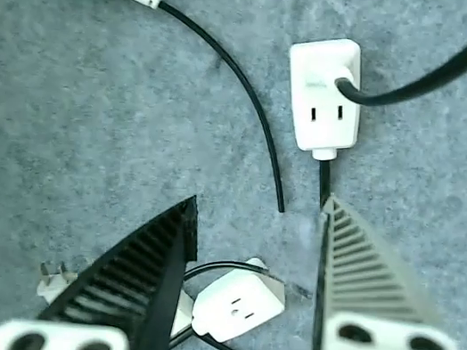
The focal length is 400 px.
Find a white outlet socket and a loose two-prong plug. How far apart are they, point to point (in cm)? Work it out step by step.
White outlet socket: at (324, 109), depth ~ 17.9 cm
Loose two-prong plug: at (52, 280), depth ~ 26.6 cm
Gap across the image ~ 18.8 cm
Depth gap = 26.6 - 17.9 = 8.7 cm
Total distance = sqrt(gap across the image**2 + depth gap**2) = sqrt(18.8**2 + 8.7**2) = 20.7 cm
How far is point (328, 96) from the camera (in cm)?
17.7
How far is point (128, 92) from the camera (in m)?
0.212
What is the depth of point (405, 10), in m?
0.181
